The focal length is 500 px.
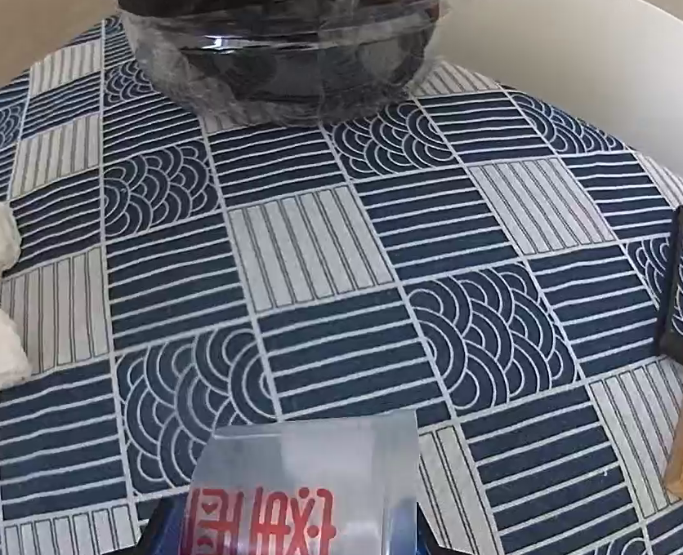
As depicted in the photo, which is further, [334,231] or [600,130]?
[600,130]

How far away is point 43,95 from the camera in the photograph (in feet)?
1.244

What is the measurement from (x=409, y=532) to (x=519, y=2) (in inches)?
19.43

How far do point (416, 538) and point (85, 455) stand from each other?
6.78 inches

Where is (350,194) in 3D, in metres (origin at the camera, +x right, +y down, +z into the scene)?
(0.006, -0.048, 0.290)

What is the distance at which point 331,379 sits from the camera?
0.224 m

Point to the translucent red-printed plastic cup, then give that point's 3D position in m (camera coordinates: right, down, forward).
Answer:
(307,545), at (-0.006, 0.056, 0.095)

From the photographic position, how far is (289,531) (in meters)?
0.097

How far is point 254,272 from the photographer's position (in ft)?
0.845

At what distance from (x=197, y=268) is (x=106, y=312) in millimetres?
53

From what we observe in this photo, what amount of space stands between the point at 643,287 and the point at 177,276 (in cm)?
26.4

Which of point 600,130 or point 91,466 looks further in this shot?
point 600,130

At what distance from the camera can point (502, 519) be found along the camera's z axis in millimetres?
188

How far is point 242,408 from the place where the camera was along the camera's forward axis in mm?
215

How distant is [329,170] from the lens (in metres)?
0.301

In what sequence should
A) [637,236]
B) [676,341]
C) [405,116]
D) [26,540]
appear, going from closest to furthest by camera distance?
[26,540] → [676,341] → [637,236] → [405,116]

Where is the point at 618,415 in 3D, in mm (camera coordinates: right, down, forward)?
(139, 60, 215)

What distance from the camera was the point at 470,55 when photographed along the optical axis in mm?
454
